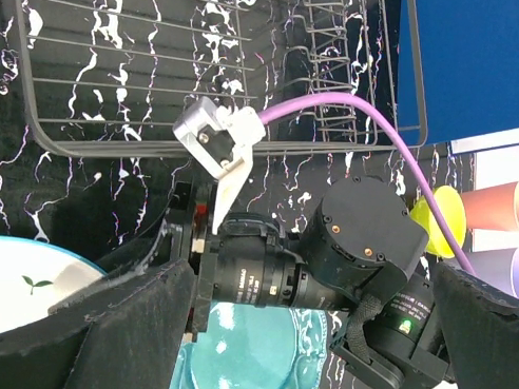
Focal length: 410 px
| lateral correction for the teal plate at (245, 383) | left |
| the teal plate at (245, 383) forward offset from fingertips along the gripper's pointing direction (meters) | 0.060 |
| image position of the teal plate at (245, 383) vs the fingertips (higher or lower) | lower |
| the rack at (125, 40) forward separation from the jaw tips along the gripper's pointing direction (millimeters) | 270 |
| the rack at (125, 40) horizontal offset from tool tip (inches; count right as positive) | -6.8 |
